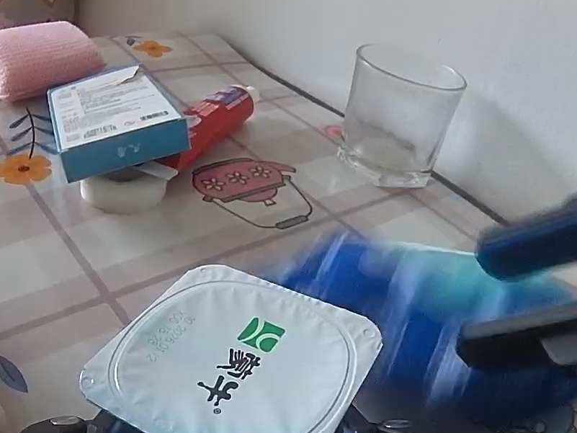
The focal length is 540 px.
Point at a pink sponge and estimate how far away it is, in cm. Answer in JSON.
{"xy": [40, 57], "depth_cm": 35.3}
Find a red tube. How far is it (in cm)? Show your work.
Position in the image: (224, 118)
Edges: (190, 106), (219, 143)
Apparent span = sqrt((219 - 190)**2 + (143 - 106)**2) = 47 px
Real span ~ 3.0 cm
Distance = focal length * real span / apparent span = 540 * 3.0 / 47 = 34.5 cm
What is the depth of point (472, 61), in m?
0.336
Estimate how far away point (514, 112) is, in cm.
32.5
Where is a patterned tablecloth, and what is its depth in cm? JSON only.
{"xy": [101, 259], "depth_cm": 25.1}
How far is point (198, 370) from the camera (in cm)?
12.3
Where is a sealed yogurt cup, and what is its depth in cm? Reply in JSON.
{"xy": [231, 367], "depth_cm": 12.4}
